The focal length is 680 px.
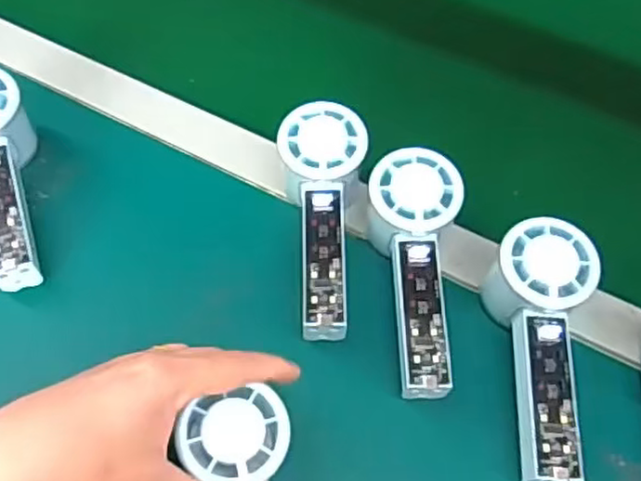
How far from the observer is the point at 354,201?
0.488 m

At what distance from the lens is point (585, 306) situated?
46.3 centimetres

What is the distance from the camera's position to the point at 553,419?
1.260 ft

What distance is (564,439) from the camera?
1.245 ft

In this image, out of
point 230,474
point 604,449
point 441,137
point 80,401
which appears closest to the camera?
point 80,401

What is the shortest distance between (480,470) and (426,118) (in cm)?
32.1

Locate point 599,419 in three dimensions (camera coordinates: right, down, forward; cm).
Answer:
(16.9, 10.9, 41.9)

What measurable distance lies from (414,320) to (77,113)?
12.14 inches

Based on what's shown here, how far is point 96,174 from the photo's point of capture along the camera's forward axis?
47.6 centimetres

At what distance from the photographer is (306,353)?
433 millimetres

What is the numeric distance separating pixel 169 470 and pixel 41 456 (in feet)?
0.204

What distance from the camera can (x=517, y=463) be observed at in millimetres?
400

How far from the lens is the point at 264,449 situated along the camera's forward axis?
1.124ft

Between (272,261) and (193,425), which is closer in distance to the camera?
(193,425)

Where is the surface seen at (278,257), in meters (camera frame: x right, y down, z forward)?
(-0.029, 0.012, 0.472)

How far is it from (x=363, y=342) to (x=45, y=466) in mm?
215

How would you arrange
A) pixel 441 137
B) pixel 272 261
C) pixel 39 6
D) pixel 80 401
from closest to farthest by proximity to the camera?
pixel 80 401 → pixel 272 261 → pixel 441 137 → pixel 39 6

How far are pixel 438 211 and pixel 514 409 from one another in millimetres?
128

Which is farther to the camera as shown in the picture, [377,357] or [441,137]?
[441,137]

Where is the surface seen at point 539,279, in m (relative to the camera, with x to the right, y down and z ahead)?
(0.128, 0.023, 0.404)

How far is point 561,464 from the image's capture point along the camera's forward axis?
1.216 ft

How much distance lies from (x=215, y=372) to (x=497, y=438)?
7.23 inches

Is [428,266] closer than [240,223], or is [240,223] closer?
[428,266]
